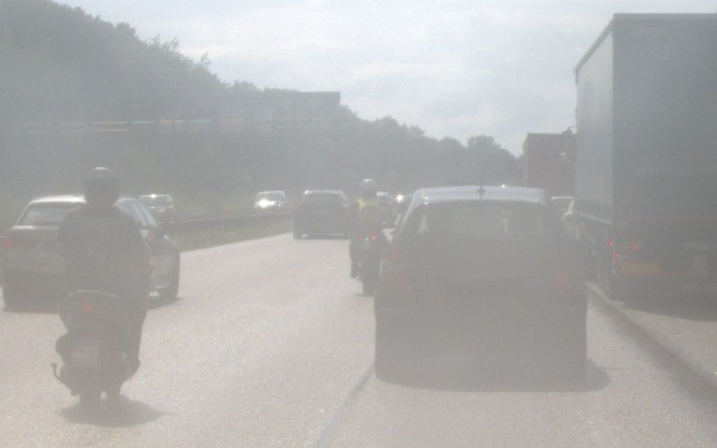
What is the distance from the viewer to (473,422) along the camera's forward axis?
16662 millimetres

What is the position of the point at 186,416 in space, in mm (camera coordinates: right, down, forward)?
(-1169, 1295, 17181)

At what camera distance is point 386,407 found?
18.0m

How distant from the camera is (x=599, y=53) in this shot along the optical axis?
112ft

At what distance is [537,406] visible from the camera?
17.9m

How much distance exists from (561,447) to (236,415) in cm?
291

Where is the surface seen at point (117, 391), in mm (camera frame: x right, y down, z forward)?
(-1596, 1101, 16777)

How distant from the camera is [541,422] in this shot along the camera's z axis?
654 inches

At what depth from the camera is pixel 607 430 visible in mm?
16074

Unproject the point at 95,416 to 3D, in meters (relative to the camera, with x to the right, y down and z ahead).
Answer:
(-1.70, 1.23, 16.36)

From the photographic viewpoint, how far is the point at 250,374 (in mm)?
20804

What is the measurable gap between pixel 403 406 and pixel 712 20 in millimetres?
16708

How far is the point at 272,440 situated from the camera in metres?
15.4

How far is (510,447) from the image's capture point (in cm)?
1494
